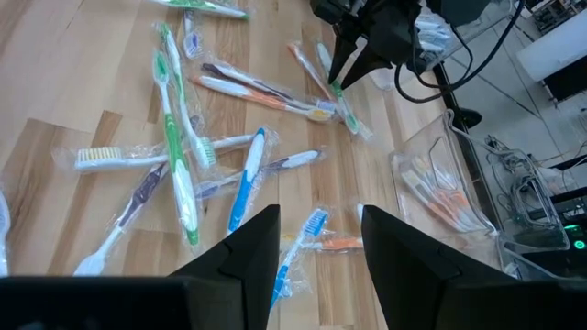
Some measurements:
### Distance, please: fingertips to the blue toothbrush @ 255,152. I need it in mm.
About 198 millimetres straight-line.

### Must the jaws be moved left so they line up with the green toothbrush @ 180,174?
Yep

### If we only count the gripper's forward direction, how far is the green toothbrush @ 180,174 from the fingertips (mm)?
Close to 131 millimetres.

